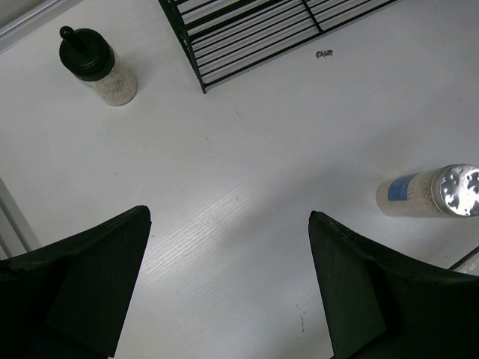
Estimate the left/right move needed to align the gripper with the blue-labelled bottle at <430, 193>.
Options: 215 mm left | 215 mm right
215 mm right
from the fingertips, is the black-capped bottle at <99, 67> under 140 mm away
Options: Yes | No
No
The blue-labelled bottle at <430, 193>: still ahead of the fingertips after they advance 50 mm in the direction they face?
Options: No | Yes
Yes
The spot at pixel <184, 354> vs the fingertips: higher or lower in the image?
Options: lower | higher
lower
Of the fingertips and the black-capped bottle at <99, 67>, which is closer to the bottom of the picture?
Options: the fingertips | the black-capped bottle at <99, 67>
the fingertips
